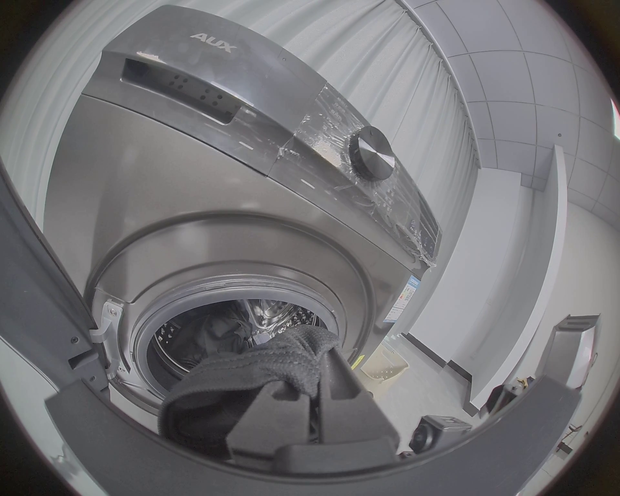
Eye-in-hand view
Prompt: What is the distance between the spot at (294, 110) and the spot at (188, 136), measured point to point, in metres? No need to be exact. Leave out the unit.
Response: 0.09

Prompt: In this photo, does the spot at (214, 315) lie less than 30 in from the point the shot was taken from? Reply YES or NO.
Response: YES

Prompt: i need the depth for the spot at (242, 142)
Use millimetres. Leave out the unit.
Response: 113

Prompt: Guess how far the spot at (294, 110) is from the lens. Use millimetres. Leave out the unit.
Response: 117

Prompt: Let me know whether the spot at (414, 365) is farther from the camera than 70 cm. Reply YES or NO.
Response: YES

